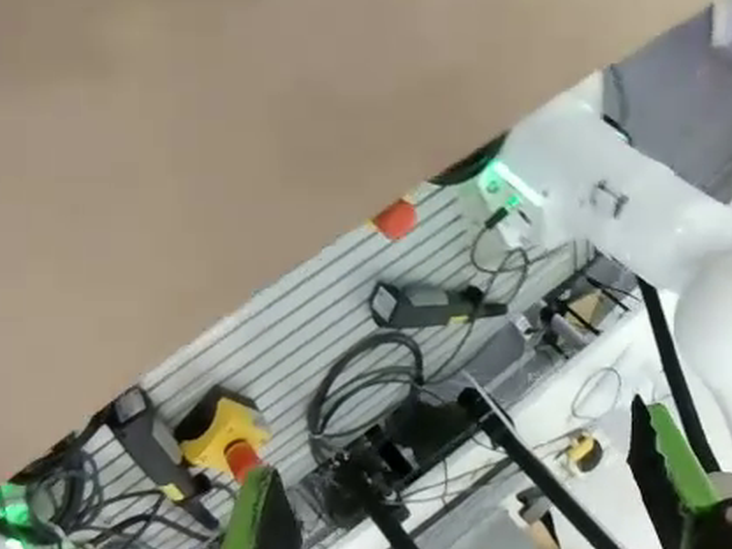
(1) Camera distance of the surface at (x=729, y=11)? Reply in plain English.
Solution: From the viewpoint of this photo, the surface at (x=729, y=11) is 2299 mm away.
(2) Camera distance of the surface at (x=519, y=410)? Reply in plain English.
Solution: From the viewpoint of this photo, the surface at (x=519, y=410) is 985 mm away.
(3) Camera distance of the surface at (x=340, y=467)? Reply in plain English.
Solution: From the viewpoint of this photo, the surface at (x=340, y=467) is 921 mm away.
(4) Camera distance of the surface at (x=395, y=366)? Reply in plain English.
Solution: From the viewpoint of this photo, the surface at (x=395, y=366) is 880 mm away.
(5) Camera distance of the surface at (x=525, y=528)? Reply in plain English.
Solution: From the viewpoint of this photo, the surface at (x=525, y=528) is 1146 mm away.
